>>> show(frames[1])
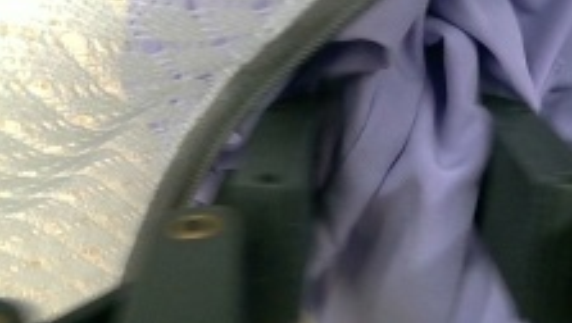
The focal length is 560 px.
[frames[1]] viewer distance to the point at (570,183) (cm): 7.1
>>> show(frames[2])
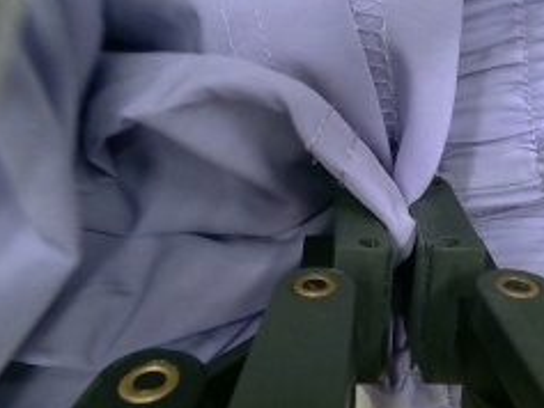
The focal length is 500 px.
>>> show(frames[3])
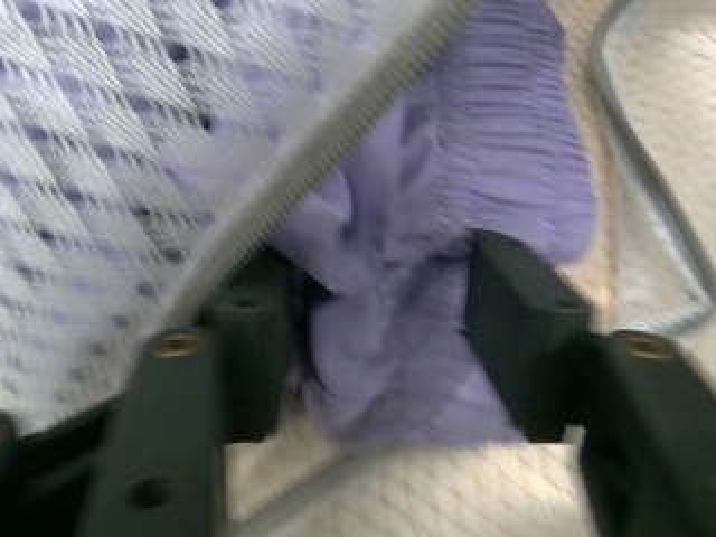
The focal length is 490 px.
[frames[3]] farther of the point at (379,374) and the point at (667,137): point at (667,137)
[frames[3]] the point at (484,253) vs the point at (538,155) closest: point at (484,253)
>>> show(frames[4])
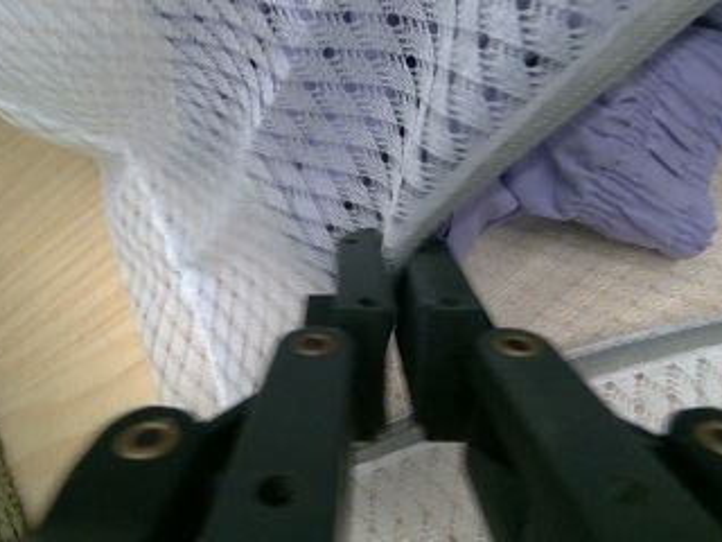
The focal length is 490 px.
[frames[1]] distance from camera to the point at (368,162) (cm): 9.3
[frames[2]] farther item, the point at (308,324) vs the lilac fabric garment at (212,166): lilac fabric garment at (212,166)
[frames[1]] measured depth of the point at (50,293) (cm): 13.7
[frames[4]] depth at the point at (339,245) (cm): 10.6
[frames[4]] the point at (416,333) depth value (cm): 8.3
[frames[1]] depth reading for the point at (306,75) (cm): 9.9
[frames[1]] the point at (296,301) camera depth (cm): 8.2
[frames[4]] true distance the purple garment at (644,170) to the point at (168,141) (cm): 14.2
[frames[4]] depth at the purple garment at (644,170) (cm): 12.4
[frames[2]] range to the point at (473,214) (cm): 10.2
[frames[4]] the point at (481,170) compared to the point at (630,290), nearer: point at (481,170)
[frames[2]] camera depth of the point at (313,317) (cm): 6.5
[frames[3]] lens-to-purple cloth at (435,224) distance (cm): 10.2
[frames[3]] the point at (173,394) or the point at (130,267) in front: point at (173,394)
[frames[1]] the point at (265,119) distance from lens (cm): 9.5
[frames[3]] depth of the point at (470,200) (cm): 10.6
